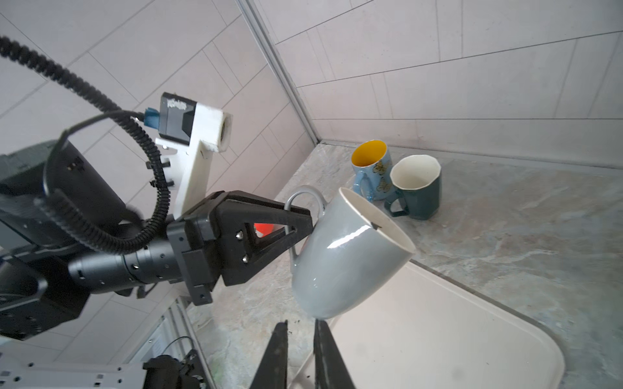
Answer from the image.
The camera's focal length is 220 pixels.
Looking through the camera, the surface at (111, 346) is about 65 centimetres away.
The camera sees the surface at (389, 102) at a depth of 56 centimetres.
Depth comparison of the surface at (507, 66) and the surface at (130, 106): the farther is the surface at (130, 106).
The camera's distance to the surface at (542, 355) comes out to 28 centimetres.
